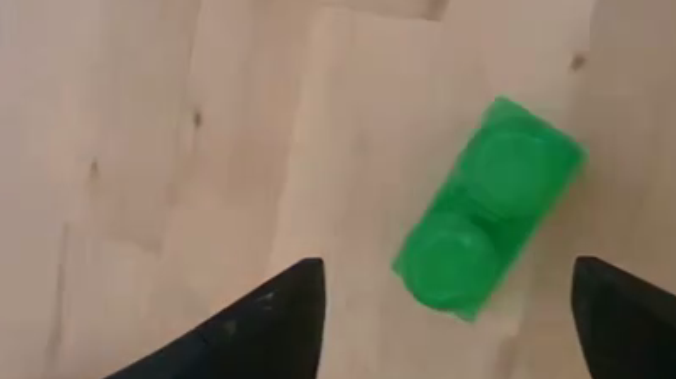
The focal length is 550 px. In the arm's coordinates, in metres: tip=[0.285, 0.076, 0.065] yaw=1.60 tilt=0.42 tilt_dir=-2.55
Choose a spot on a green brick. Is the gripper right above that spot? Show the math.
Green brick: at (485, 203)
Going straight down, the gripper lands at: (474, 270)
Gap right in the image ≈ 0.004 m
Gap up in the image ≈ 0.018 m
Image right, in the arm's axes = (cos(yaw), sin(yaw)) = (cos(1.60), sin(1.60)) = (-0.029, 1.000)
Image up, in the arm's axes = (-sin(yaw), cos(yaw)) = (-1.000, -0.029)
Move = gap right × image right + gap up × image up = 0.004 × (-0.029, 1.000) + 0.018 × (-1.000, -0.029) = (-0.018, 0.003) m
Target = tip + move = (0.285, 0.076) + (-0.018, 0.003) = (0.267, 0.079) m
Distance to move = √((-0.018)² + 0.003²) = 0.018 m
Lined up (within 0.02 m)? 0.018 < 0.02, so yes
